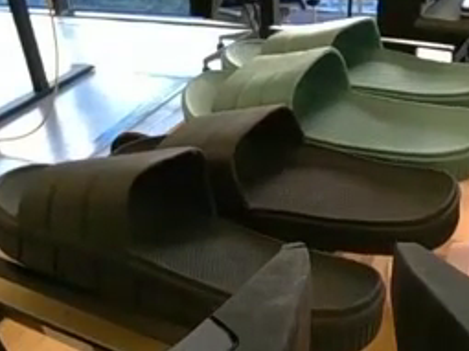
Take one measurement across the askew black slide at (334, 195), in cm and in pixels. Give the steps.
True size ≈ 18.7 cm
Edges: (175, 129), (443, 240)
Size in pixels = sqrt((443 - 175)^2 + (240 - 129)^2) = 290 px
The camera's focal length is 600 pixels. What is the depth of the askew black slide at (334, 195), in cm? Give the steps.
Depth = focal length * true size / size in pixels = 600 * 18.7 / 290 = 38.7 cm
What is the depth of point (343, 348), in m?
0.27
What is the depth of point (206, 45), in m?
3.75
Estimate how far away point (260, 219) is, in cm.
36.5
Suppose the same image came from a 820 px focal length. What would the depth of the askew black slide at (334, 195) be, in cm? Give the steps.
Depth = focal length * true size / size in pixels = 820 * 18.7 / 290 = 52.9 cm
